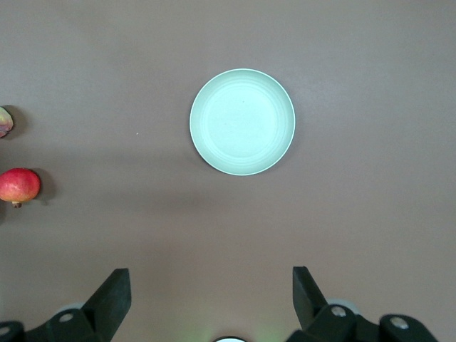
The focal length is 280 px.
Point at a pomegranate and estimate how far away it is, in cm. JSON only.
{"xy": [19, 187], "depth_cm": 59.1}
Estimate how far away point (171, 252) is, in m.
0.665
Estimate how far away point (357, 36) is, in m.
0.563
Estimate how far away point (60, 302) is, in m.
0.708
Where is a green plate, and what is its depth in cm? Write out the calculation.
Pixel: (242, 122)
Endpoints: (242, 68), (242, 175)
Size in the image = 175 − 68 = 107 px
Real size ≈ 22.8 cm
Distance from the camera = focal length × real size / size in the image = 280 × 22.8 / 107 = 59.7 cm
